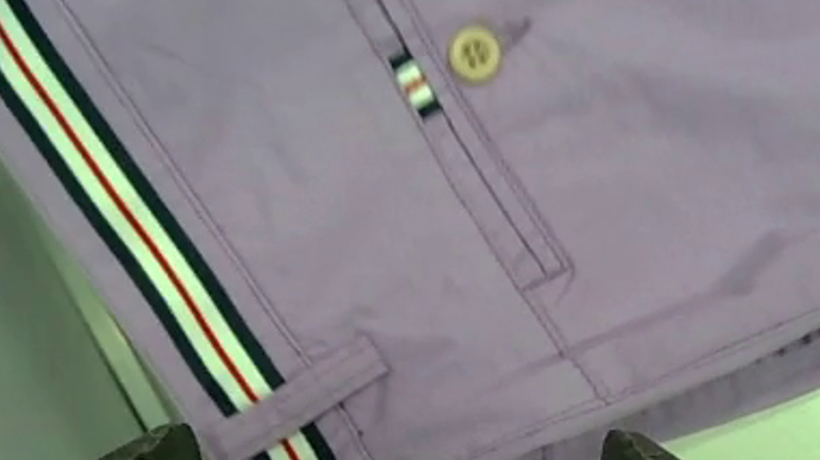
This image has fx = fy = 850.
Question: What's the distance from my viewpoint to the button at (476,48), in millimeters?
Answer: 221 mm

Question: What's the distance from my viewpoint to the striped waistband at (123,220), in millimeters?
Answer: 218 mm

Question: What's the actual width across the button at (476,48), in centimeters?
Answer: 1.4 cm

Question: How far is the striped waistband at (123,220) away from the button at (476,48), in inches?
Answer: 4.0 in

